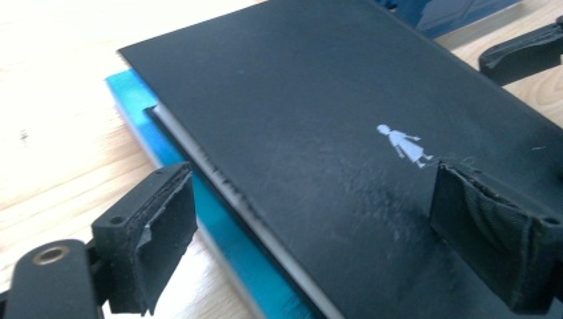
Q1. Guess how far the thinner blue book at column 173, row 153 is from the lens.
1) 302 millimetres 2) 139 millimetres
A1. 2) 139 millimetres

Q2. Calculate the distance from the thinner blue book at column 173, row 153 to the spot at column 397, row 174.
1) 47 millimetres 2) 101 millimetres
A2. 2) 101 millimetres

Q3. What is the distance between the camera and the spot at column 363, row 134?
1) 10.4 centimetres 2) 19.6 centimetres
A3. 1) 10.4 centimetres

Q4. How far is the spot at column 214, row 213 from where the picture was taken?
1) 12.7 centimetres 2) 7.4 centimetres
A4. 1) 12.7 centimetres

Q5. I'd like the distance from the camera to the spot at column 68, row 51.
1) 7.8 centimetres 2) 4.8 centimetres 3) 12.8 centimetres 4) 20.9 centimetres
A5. 4) 20.9 centimetres

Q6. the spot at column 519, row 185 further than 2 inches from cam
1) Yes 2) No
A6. 1) Yes

